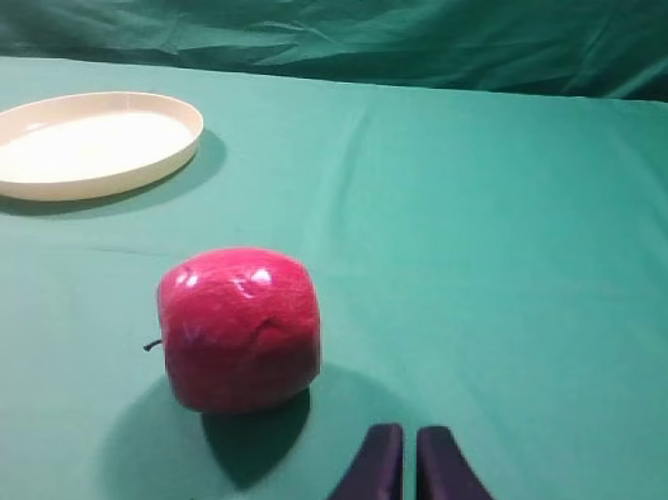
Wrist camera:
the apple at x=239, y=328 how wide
About 6.7 centimetres
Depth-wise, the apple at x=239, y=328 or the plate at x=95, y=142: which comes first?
The apple
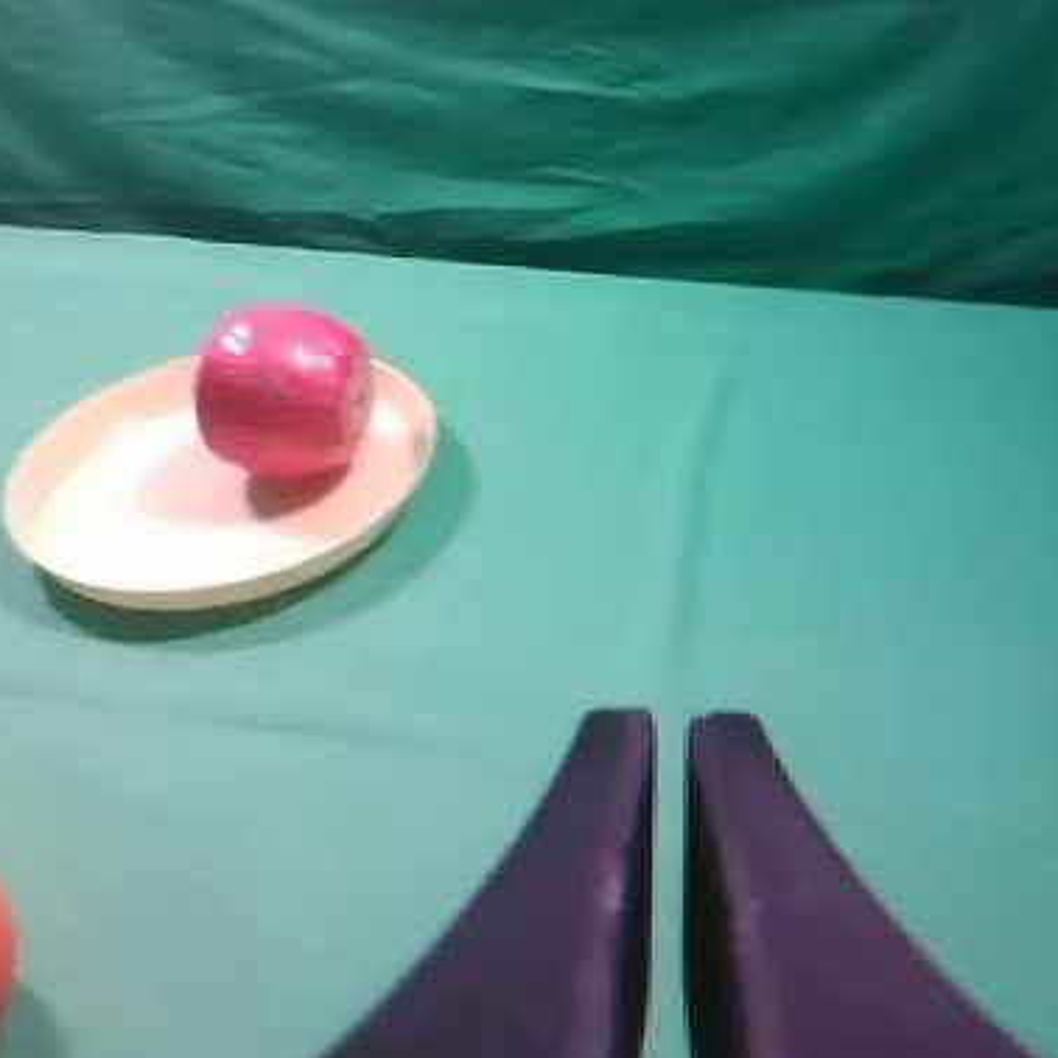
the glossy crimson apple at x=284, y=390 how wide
About 7.1 centimetres
